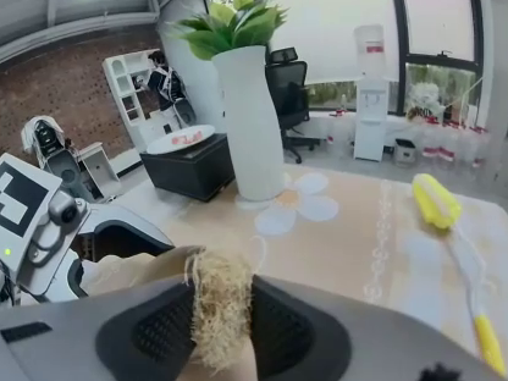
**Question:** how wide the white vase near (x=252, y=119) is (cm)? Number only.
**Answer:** 7.9

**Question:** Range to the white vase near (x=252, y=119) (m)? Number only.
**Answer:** 0.257

